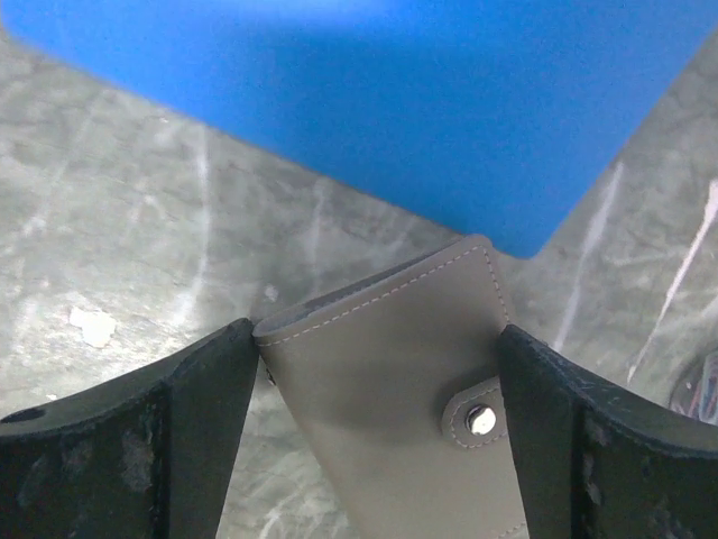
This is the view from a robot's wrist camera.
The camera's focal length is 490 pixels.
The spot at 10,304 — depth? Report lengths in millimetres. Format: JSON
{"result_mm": 148}

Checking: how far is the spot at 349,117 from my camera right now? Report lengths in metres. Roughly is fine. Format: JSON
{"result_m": 0.14}

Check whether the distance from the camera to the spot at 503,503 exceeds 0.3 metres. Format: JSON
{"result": false}

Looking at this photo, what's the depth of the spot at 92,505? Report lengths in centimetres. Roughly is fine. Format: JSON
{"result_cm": 7}

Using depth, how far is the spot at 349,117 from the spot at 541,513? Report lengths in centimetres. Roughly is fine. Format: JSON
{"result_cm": 11}

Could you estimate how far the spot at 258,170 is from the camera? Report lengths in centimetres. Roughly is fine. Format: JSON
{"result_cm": 14}

